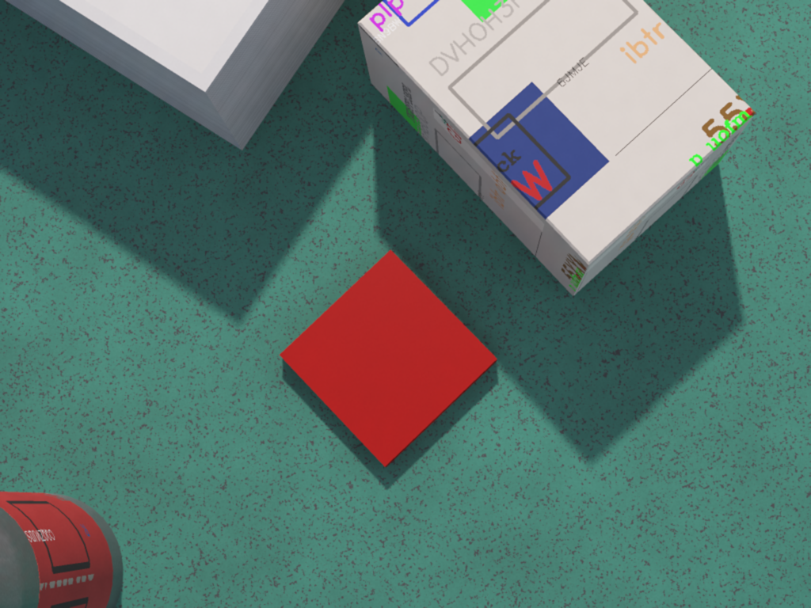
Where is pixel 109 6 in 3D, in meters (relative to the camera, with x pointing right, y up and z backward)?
(-0.120, 0.121, -0.533)

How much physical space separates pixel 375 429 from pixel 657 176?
0.466ft

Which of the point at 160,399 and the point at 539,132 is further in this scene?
the point at 160,399

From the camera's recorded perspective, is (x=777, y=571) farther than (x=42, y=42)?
No

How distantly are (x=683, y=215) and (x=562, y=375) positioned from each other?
0.079m

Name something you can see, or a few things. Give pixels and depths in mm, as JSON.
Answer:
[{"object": "box", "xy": [557, 114], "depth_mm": 451}]

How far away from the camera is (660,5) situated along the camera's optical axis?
20.70 inches

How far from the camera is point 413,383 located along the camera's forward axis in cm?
49.8

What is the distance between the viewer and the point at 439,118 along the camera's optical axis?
466 millimetres

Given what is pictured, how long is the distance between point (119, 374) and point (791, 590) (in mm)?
269

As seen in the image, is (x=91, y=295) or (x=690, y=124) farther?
(x=91, y=295)

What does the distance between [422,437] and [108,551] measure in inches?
4.90

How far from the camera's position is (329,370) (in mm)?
501

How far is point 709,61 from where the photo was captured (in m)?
0.521

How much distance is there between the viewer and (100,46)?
499mm

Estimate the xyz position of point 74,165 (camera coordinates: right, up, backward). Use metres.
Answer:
(-0.133, 0.056, -0.527)

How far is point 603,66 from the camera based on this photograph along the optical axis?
0.453 m

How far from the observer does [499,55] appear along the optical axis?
45.5cm
